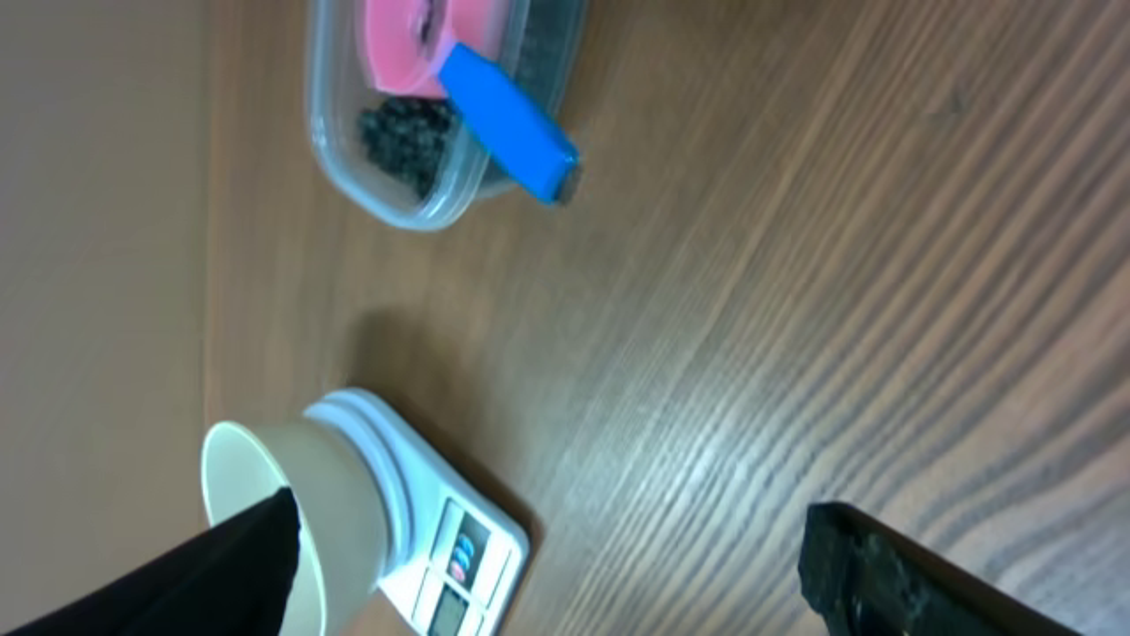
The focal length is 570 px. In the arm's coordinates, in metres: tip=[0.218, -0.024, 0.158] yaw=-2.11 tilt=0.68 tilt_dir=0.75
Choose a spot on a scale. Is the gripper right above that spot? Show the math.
Scale: pixel (444, 548)
Spot straight below the gripper: (828, 318)
Offset right in the image ~ -0.219 m
Offset up in the image ~ -0.193 m
Image right, in the arm's axes = (cos(yaw), sin(yaw)) = (cos(-2.11), sin(-2.11)) = (-0.513, -0.858)
Image up, in the arm's axes = (-sin(yaw), cos(yaw)) = (0.858, -0.513)
Move = offset right * image right + offset up * image up = -0.219 * (-0.513, -0.858) + (-0.193) * (0.858, -0.513) = (-0.053, 0.287) m
Target = tip + move = (0.218, -0.024) + (-0.053, 0.287) = (0.165, 0.263) m
Length of the move = sqrt((-0.053)**2 + 0.287**2) = 0.292 m
Lined up (within 0.02 m)? 0.292 >= 0.02, so no
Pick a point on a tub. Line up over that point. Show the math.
Tub: pixel (338, 124)
Spot straight below the gripper: (828, 318)
Offset right in the image ~ -0.231 m
Offset up in the image ~ 0.081 m
Image right, in the arm's axes = (cos(yaw), sin(yaw)) = (cos(-2.11), sin(-2.11)) = (-0.513, -0.858)
Image up, in the arm's axes = (-sin(yaw), cos(yaw)) = (0.858, -0.513)
Move = offset right * image right + offset up * image up = -0.231 * (-0.513, -0.858) + 0.081 * (0.858, -0.513) = (0.188, 0.157) m
Target = tip + move = (0.218, -0.024) + (0.188, 0.157) = (0.406, 0.133) m
Length of the move = sqrt(0.188**2 + 0.157**2) = 0.245 m
Lined up before moving (within 0.02 m)? 0.245 >= 0.02, so no
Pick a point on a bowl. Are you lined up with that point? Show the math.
Bowl: pixel (327, 514)
Spot straight below the gripper: (828, 318)
Offset right in the image ~ -0.247 m
Offset up in the image ~ -0.146 m
Image right, in the arm's axes = (cos(yaw), sin(yaw)) = (cos(-2.11), sin(-2.11)) = (-0.513, -0.858)
Image up, in the arm's axes = (-sin(yaw), cos(yaw)) = (0.858, -0.513)
Move = offset right * image right + offset up * image up = -0.247 * (-0.513, -0.858) + (-0.146) * (0.858, -0.513) = (0.001, 0.287) m
Target = tip + move = (0.218, -0.024) + (0.001, 0.287) = (0.219, 0.263) m
Length of the move = sqrt(0.001**2 + 0.287**2) = 0.287 m
Lined up (within 0.02 m)? 0.287 >= 0.02, so no
